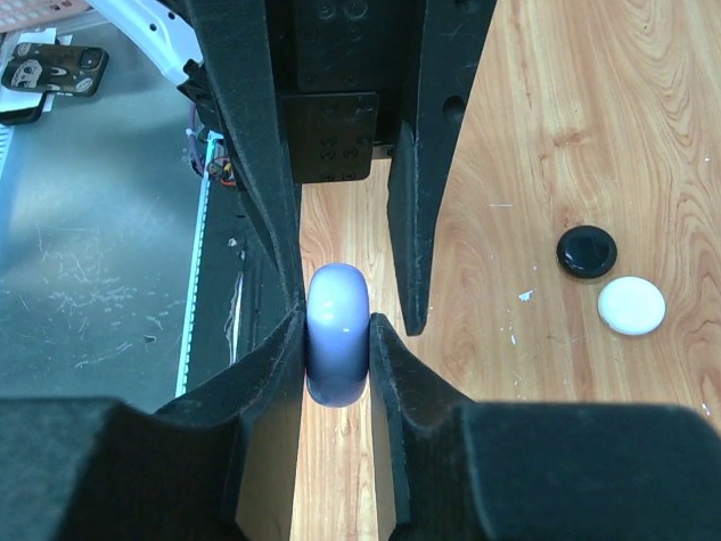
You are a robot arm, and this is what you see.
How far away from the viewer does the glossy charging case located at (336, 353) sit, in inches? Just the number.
5.2
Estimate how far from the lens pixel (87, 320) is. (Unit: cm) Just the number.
51.5
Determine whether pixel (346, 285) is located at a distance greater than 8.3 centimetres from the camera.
Yes
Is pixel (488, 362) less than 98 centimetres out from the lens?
Yes
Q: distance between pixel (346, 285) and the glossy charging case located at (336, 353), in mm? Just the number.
22
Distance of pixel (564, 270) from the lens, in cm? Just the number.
40.5
